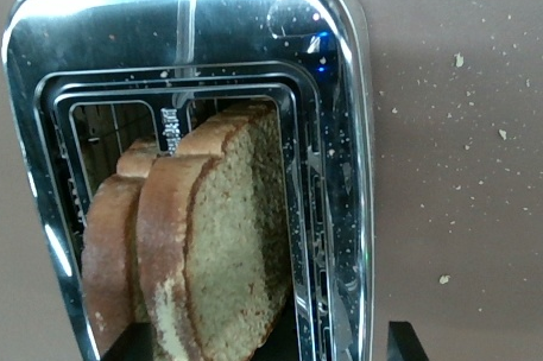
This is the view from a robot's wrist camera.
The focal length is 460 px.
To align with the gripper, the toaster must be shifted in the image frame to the right.
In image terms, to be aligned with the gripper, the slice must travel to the right.
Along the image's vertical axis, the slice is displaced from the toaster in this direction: down.
